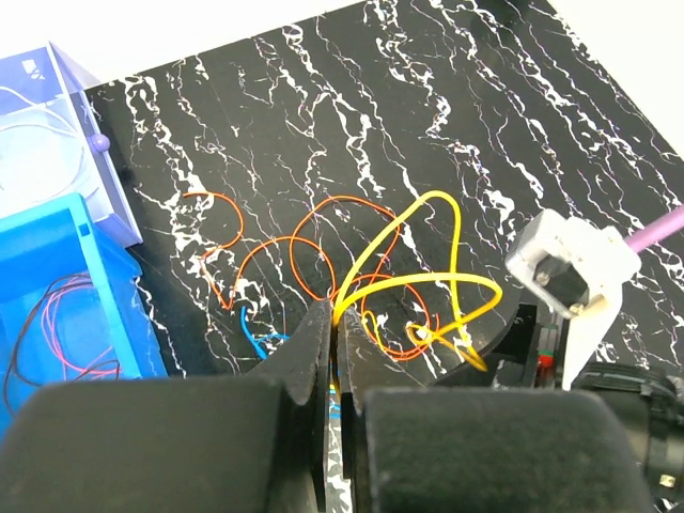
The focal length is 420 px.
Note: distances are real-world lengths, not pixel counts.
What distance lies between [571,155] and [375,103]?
258mm

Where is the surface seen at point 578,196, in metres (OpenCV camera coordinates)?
(0.289, -0.079, 0.508)

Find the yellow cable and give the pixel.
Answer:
(426, 277)

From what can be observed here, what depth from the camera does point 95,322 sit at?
0.41 metres

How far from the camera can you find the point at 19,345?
1.316 ft

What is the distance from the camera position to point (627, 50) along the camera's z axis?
58.3 centimetres

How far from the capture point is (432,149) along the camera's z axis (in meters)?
0.51

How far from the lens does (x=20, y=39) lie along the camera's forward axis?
1.392 feet

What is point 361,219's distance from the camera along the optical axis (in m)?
0.48

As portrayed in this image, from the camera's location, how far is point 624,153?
534 mm

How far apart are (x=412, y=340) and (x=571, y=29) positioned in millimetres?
521

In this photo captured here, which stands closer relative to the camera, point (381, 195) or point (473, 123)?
point (381, 195)

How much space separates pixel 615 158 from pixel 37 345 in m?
0.69

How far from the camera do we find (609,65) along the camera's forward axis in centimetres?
58.2

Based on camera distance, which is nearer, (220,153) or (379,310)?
(379,310)

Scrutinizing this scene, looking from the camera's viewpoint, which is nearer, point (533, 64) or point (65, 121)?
point (65, 121)

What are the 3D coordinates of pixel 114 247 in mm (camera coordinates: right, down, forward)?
(-213, -12, 385)

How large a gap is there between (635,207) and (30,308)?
0.69 metres

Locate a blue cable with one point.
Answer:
(248,335)
